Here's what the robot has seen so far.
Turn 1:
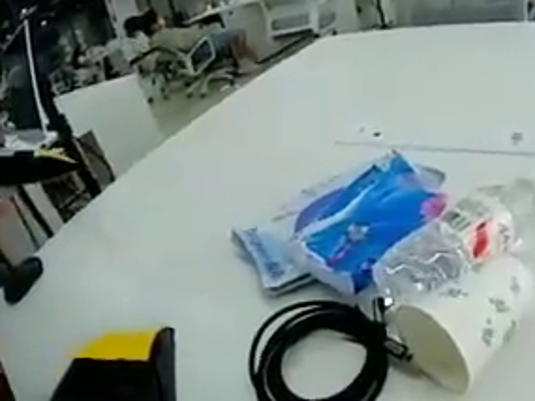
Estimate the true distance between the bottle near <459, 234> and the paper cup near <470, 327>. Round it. Best guess: 4 in.
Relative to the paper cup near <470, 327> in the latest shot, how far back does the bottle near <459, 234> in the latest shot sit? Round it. Looks like 3 in.
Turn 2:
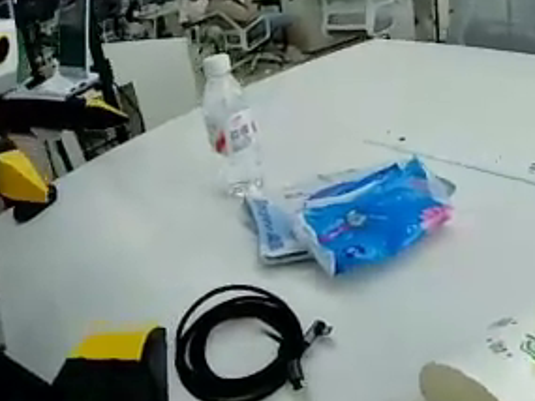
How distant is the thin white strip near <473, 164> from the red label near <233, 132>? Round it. Looks like 12 in.
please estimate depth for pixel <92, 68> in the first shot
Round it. Pixel <92, 68> in the first shot sits about 190 in away.
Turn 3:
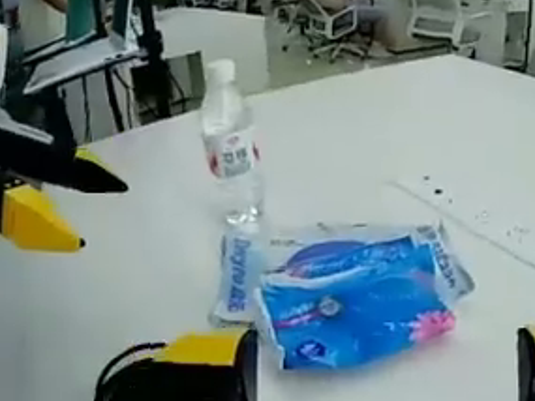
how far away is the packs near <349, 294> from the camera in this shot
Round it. Looks like 11 in.
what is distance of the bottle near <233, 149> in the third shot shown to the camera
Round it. The depth is 16 in.
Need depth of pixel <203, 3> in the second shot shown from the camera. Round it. The camera is 162 in from pixel <203, 3> in the second shot shown.
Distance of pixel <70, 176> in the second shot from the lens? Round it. The depth is 29 in.
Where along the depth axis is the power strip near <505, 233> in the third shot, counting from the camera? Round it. Maybe 15 in.
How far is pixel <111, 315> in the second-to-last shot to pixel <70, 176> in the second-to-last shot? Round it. approx 17 in
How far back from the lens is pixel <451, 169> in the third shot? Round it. I'd estimate 20 in.
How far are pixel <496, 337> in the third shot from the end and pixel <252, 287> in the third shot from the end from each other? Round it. ~10 in
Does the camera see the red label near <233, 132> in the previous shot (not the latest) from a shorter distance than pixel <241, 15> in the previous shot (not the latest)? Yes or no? yes
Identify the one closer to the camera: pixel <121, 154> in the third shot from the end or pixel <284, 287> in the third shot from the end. That would be pixel <284, 287> in the third shot from the end.
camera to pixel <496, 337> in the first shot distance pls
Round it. About 8 in from the camera.
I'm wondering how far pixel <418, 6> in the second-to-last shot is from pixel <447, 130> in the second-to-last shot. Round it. About 141 in, straight-line.
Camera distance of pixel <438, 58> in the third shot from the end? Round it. Close to 29 in.
